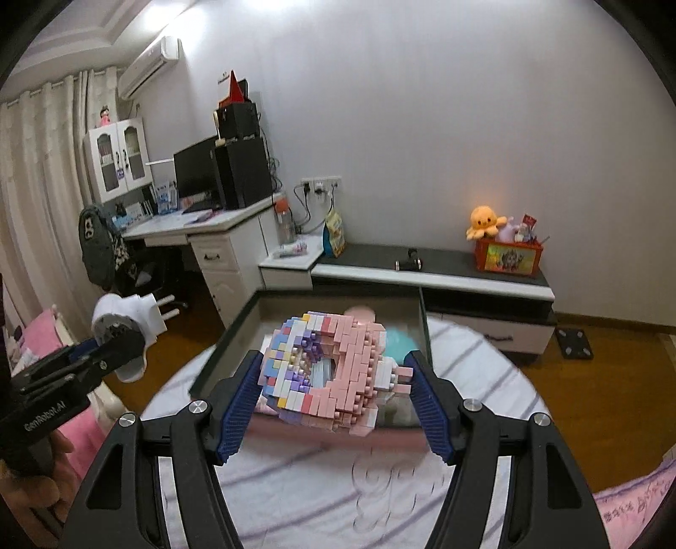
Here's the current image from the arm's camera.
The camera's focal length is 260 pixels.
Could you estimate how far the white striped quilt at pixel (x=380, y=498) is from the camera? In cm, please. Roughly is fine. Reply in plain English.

From where the picture was taken, the white striped quilt at pixel (x=380, y=498) is about 19 cm away.

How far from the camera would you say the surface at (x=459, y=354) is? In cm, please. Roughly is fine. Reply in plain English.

The distance from the camera to the surface at (x=459, y=354) is 33 cm.

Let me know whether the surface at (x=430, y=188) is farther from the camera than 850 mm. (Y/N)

Y

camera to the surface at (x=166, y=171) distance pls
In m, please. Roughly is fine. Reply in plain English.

The depth of the surface at (x=166, y=171) is 1.77 m.

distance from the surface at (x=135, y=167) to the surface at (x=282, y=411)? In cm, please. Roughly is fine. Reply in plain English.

As the crow flies, the surface at (x=135, y=167) to the surface at (x=282, y=411) is 261 cm.

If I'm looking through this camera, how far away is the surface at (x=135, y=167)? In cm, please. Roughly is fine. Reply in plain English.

The surface at (x=135, y=167) lies at roughly 165 cm from the camera.

